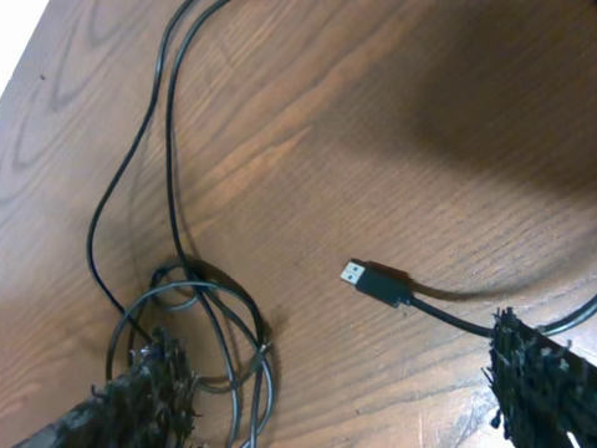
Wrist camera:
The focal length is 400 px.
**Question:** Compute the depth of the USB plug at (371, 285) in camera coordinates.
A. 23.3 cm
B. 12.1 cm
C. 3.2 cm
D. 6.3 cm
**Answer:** A. 23.3 cm

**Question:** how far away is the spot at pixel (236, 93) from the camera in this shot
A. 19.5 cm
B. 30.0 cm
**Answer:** B. 30.0 cm

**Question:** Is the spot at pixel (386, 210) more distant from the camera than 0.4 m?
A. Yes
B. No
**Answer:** B. No

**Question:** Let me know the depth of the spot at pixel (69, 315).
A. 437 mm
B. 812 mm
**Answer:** A. 437 mm

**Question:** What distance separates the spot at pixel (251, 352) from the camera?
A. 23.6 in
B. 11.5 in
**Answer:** B. 11.5 in

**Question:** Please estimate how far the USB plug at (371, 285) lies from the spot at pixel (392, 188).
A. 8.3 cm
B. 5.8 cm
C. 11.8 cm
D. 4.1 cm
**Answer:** B. 5.8 cm

